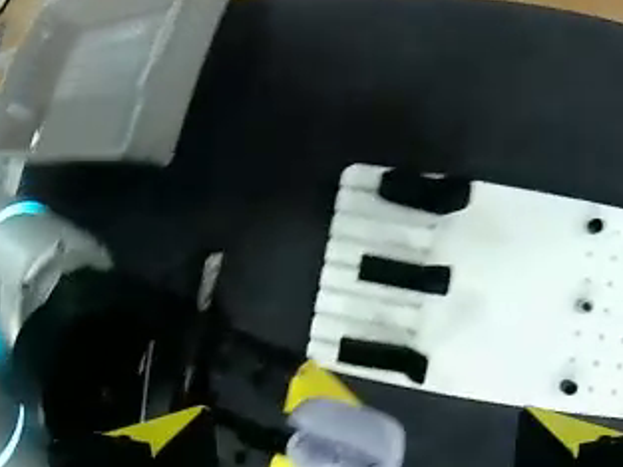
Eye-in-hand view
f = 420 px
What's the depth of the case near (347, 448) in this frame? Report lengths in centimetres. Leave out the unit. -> 16.1
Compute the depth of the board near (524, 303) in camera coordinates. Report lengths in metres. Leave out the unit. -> 0.270
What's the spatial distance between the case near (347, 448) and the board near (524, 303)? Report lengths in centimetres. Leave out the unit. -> 18.0
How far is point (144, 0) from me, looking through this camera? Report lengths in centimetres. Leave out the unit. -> 45.4
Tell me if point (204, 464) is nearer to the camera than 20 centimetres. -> yes
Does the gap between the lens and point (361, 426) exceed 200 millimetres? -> no
